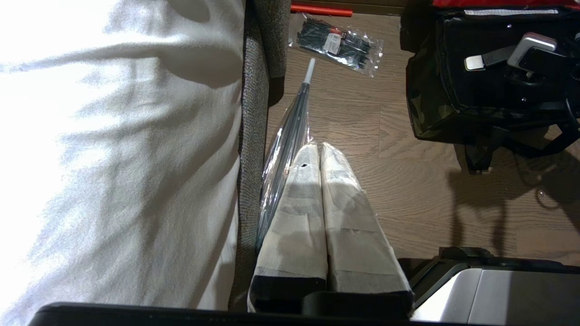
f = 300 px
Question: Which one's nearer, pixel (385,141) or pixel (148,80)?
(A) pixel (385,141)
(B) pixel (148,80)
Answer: B

